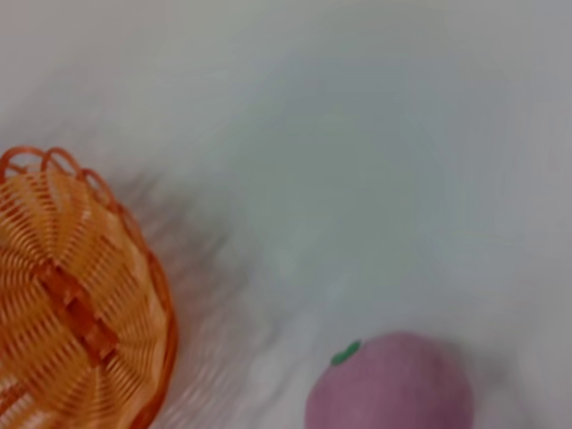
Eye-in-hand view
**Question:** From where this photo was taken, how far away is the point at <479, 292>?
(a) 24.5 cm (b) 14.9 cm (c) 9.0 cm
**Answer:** (a) 24.5 cm

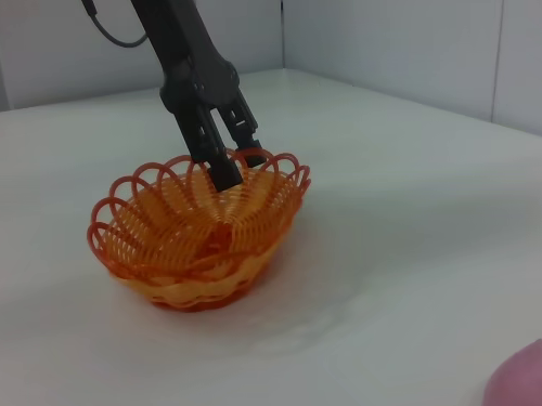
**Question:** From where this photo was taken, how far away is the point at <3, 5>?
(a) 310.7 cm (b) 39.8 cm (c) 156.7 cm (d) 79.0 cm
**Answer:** (d) 79.0 cm

